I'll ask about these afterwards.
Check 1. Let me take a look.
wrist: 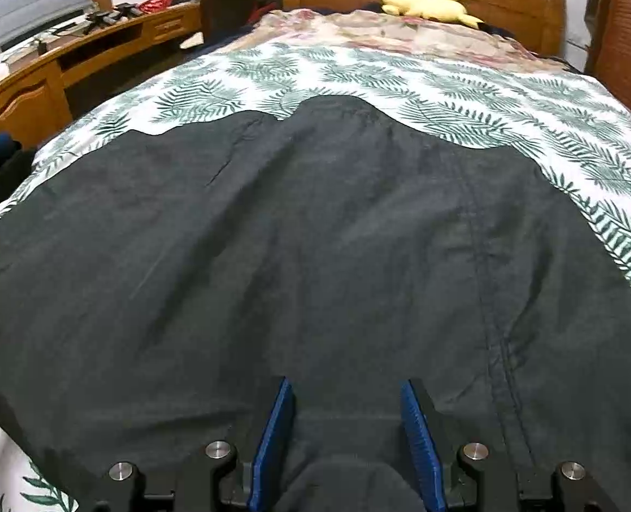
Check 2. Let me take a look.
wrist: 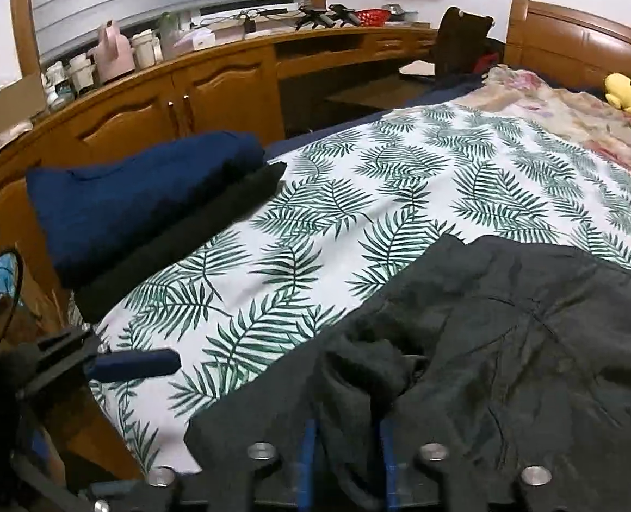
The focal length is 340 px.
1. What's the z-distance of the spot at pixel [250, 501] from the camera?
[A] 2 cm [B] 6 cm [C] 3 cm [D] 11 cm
[B]
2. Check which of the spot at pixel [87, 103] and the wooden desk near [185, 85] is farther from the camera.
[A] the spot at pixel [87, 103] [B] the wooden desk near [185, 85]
[B]
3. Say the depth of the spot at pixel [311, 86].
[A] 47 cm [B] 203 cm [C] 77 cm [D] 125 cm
[D]
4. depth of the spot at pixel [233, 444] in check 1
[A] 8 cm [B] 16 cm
[A]
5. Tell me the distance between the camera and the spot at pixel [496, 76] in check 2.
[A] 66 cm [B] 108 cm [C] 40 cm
[B]
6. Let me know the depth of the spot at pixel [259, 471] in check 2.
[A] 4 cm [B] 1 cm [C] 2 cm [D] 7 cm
[D]
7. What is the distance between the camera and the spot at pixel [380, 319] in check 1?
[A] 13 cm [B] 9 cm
[A]
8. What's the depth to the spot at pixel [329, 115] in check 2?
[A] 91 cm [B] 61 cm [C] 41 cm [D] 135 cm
[D]
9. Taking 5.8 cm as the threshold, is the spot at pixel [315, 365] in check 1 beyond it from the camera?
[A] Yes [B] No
[A]
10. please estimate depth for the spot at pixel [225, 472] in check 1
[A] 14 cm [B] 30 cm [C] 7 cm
[C]
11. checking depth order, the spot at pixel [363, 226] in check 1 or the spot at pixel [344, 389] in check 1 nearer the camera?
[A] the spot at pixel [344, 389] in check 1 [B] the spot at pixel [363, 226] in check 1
[A]
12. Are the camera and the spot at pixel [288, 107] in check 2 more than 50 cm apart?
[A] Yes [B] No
[A]
